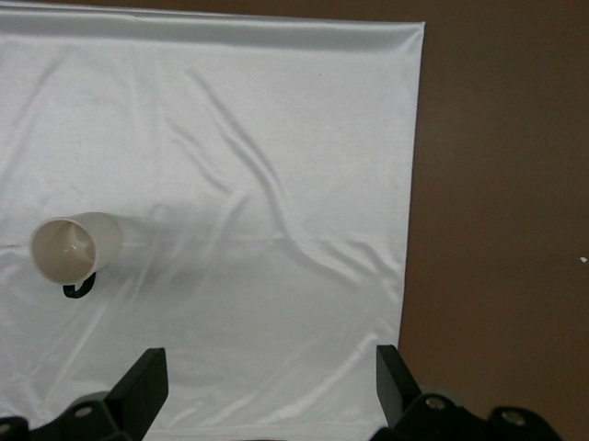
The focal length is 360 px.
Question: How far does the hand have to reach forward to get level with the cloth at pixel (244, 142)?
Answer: 40.2 cm

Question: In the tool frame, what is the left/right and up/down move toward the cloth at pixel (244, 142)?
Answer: left 6.5 cm, then up 13.6 cm

